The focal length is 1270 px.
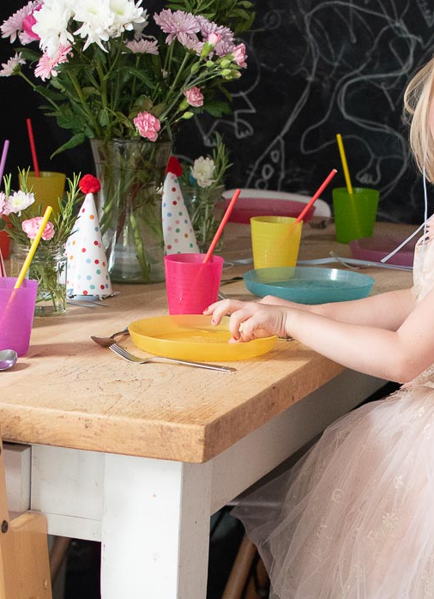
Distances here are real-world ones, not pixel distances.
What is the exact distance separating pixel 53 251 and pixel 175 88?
1.21 ft

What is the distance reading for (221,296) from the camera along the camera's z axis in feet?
6.43

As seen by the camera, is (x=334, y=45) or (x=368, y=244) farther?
(x=334, y=45)

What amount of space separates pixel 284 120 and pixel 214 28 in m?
1.57

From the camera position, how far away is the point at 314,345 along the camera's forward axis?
162 centimetres

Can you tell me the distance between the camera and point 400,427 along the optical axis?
1.66 metres

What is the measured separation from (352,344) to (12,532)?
0.50 m

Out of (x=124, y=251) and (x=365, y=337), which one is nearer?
(x=365, y=337)

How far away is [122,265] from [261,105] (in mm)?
1590

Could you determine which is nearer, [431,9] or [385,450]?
[385,450]

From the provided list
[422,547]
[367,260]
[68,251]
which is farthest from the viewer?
[367,260]

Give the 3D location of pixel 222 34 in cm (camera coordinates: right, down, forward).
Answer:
(1, -42, 200)

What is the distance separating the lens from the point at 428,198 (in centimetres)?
361

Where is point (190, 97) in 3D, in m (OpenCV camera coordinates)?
(-0.04, -0.31, 1.97)

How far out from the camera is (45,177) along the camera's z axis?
2292 millimetres

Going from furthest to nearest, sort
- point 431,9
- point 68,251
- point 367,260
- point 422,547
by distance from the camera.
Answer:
point 431,9, point 367,260, point 68,251, point 422,547

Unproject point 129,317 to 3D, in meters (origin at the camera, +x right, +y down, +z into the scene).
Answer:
(-0.12, 0.03, 1.82)

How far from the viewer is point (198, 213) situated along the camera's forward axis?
2238mm

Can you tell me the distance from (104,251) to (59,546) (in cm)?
77

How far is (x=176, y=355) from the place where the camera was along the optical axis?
1.59 metres

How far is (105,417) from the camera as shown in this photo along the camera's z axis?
4.36ft

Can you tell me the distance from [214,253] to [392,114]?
1339mm

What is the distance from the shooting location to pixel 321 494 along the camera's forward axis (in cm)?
165
